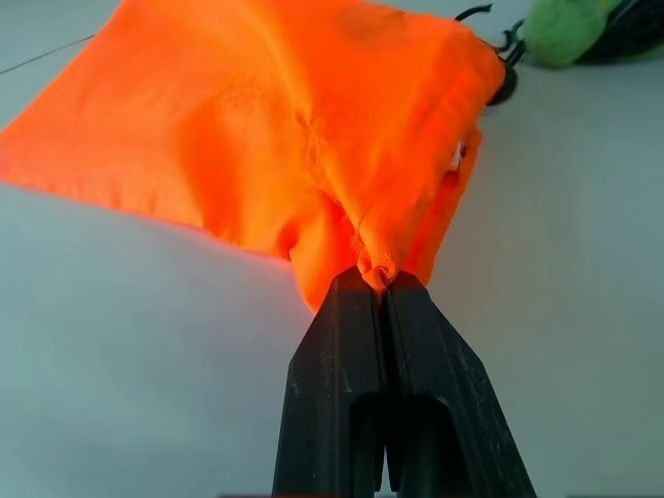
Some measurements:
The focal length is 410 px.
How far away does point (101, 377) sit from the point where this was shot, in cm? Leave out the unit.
11.0
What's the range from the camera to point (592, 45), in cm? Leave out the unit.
18.7
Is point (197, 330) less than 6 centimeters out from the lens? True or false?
false
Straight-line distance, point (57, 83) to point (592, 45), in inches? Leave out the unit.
9.4
